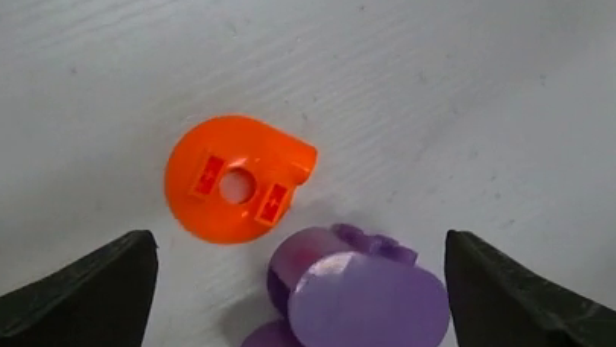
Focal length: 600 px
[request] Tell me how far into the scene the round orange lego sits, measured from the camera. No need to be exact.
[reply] 0.20 m
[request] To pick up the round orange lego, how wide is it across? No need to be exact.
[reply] 0.04 m
